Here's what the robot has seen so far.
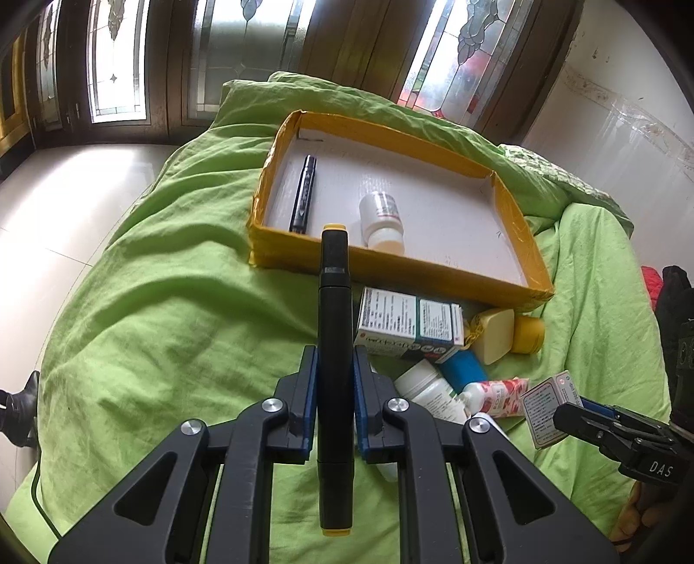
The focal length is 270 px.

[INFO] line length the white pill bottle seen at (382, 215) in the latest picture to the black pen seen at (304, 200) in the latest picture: 3 in.
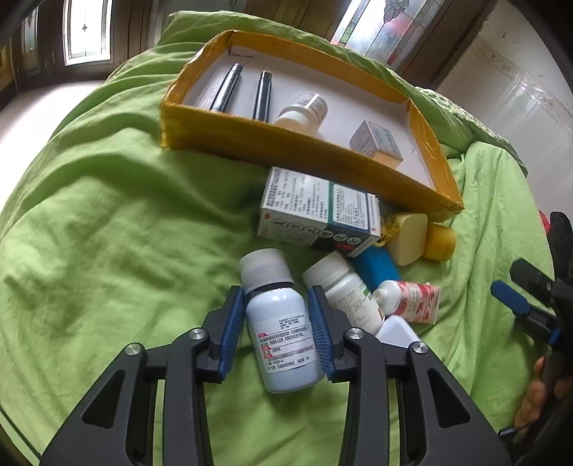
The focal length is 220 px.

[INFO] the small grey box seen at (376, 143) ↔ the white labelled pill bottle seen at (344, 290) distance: 5 in.
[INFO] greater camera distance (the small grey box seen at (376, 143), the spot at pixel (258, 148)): The small grey box seen at (376, 143).
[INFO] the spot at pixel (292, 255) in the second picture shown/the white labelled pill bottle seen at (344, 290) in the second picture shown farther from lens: The spot at pixel (292, 255) in the second picture shown.
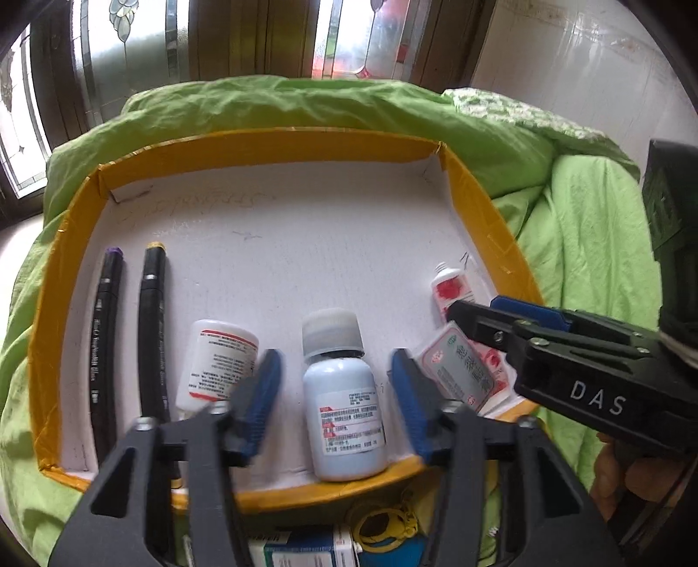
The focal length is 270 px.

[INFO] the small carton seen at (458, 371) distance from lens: 4 in.
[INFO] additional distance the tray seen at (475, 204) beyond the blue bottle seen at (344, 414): 4 in.
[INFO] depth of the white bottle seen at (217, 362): 4 in.
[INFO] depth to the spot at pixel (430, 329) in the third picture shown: 6 in.
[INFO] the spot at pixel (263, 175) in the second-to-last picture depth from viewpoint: 6 in.
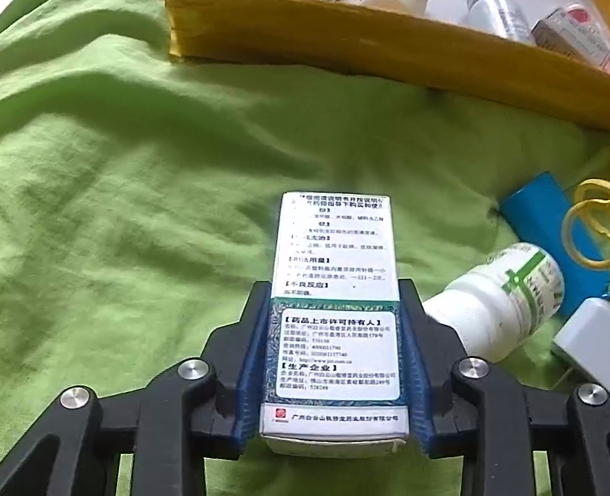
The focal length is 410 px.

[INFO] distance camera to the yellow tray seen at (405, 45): 6 in.
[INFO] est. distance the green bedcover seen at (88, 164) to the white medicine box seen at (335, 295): 4 in.
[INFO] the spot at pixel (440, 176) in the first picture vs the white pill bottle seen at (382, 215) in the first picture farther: The spot at pixel (440, 176) in the first picture.
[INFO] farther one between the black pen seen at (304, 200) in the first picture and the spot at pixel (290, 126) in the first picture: The spot at pixel (290, 126) in the first picture.
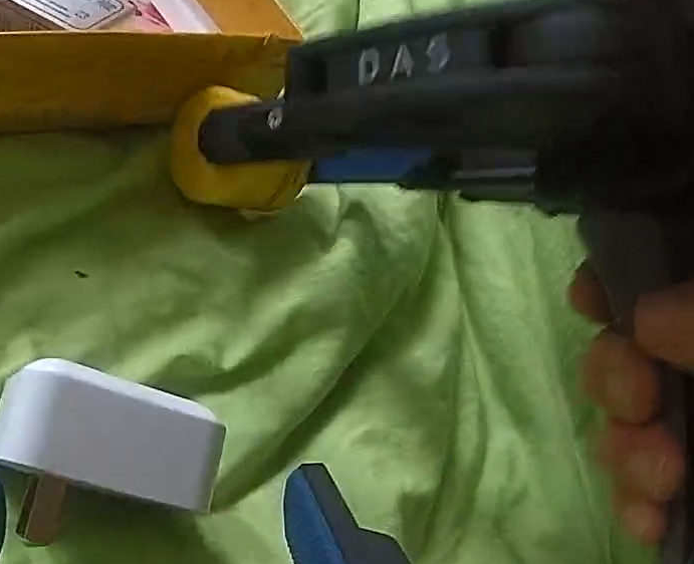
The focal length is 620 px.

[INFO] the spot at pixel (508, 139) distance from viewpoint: 4 in.
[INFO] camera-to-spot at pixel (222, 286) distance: 8 in.
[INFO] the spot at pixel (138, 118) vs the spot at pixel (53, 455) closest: The spot at pixel (53, 455).
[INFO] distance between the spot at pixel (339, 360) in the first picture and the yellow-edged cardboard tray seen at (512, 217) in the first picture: 13 in.
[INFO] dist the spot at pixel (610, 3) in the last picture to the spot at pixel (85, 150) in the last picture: 7 in.
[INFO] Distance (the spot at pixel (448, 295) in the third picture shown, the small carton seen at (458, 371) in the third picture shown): 2 in.
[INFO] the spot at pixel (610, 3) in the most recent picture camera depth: 4 in.
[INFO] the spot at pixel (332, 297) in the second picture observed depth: 5 in.
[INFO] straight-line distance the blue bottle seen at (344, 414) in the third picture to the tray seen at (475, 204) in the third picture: 7 in.
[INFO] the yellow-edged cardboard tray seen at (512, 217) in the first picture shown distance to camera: 12 in.
